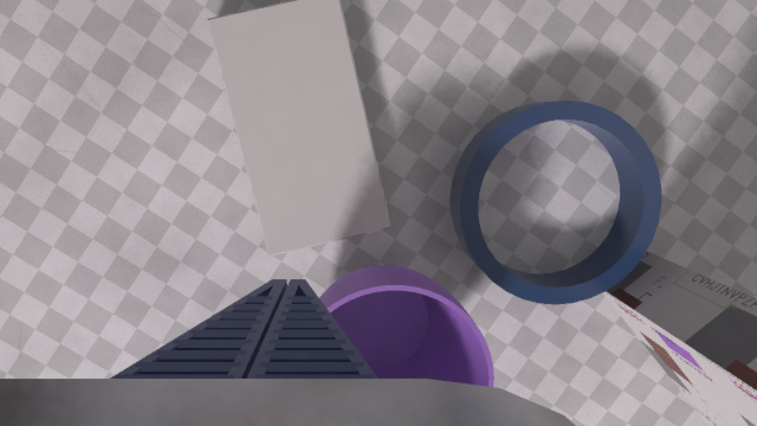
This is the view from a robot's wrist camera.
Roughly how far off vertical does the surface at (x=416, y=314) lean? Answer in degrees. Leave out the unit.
90

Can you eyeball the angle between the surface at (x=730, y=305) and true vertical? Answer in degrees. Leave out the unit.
0

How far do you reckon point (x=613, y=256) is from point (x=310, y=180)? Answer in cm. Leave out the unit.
14.5

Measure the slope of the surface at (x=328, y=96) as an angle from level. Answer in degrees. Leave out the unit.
0

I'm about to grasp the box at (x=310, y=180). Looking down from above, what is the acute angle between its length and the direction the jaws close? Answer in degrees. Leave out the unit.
77

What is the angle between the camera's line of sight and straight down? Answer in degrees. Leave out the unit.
10

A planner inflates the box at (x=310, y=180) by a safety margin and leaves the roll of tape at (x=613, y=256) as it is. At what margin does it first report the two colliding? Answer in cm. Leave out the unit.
3.0

